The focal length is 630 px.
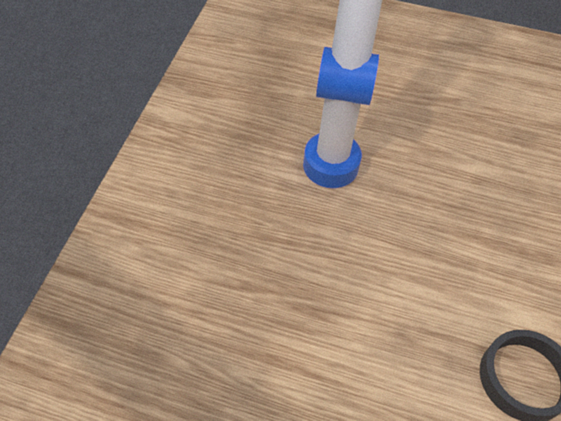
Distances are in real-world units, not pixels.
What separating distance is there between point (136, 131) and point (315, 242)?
292 millimetres

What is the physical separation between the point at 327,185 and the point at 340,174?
0.088 ft

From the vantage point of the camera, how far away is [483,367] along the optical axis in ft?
2.193

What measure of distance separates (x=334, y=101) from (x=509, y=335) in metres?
0.313

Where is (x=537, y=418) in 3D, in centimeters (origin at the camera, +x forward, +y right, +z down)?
(64.2, 25.5, 20.8)

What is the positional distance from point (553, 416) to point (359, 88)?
386 mm

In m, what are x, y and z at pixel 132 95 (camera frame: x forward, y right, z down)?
(1.825, -0.433, -0.336)

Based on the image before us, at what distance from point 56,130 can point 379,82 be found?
111.9 centimetres

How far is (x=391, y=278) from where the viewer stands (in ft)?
2.427

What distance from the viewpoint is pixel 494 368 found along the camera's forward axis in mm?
658

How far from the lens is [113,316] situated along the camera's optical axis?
2.279 feet

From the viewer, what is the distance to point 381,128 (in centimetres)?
87.3

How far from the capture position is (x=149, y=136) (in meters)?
0.846

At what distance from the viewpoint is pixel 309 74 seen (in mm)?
927

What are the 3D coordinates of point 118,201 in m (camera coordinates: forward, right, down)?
(0.783, -0.204, -0.011)

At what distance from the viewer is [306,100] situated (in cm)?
89.7

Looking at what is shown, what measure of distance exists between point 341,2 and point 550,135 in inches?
15.85

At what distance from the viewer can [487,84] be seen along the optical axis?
93.0 centimetres
